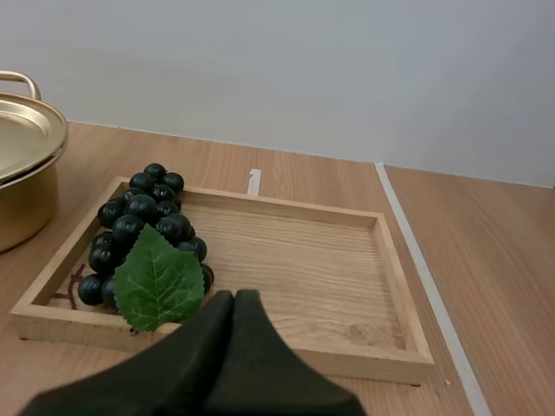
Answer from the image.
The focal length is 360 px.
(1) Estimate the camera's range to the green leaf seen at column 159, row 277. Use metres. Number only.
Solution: 0.220
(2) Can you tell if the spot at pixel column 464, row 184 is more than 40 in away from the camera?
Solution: no
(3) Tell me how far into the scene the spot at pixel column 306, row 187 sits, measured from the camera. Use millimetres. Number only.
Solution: 421
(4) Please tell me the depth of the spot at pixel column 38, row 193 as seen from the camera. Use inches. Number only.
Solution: 10.9
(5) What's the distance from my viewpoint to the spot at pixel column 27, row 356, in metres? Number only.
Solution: 0.218
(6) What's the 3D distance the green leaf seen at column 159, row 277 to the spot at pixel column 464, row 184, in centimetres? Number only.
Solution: 42.2
